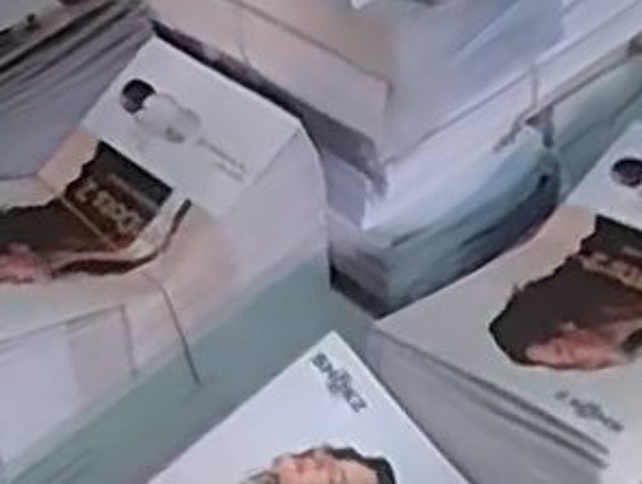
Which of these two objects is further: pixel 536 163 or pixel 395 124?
pixel 536 163

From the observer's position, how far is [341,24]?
48.4 centimetres

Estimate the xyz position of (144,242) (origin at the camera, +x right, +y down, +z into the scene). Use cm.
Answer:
(-7.2, 0.0, 51.4)

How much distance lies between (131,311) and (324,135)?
0.112 metres

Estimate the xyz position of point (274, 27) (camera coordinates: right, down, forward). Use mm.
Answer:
(-19, -89, 524)

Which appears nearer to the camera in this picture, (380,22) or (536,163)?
(380,22)

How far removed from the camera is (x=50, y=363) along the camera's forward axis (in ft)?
1.557

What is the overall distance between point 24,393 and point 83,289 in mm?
45

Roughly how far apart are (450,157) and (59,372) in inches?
7.31

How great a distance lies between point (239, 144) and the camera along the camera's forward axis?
0.519 metres

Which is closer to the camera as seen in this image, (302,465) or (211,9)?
(302,465)

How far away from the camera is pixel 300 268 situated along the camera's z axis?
56.2cm

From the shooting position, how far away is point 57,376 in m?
0.481

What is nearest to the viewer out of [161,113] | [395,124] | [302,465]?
[302,465]

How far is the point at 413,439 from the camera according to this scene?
446 mm

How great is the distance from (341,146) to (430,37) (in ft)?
0.228

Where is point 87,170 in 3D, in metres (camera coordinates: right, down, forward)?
(-0.102, -0.031, 0.551)

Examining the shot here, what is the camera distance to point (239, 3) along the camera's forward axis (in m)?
0.530

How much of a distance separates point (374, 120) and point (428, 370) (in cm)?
11.2

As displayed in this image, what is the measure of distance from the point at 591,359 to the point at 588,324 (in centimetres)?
2.2

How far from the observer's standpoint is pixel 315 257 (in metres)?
0.566

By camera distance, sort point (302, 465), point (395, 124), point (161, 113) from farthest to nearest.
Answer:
point (161, 113) > point (395, 124) > point (302, 465)

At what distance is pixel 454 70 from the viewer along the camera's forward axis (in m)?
0.502
